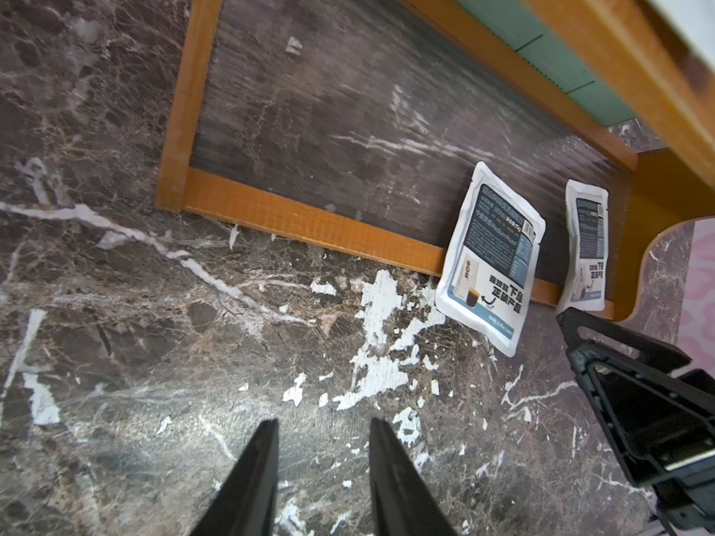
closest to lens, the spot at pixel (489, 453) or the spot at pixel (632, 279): the spot at pixel (489, 453)
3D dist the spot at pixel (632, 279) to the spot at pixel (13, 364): 544 millimetres
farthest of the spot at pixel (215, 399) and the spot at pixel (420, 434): the spot at pixel (420, 434)
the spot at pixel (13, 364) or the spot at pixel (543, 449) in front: the spot at pixel (13, 364)
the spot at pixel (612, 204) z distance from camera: 391 millimetres
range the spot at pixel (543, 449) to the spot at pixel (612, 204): 282 millimetres
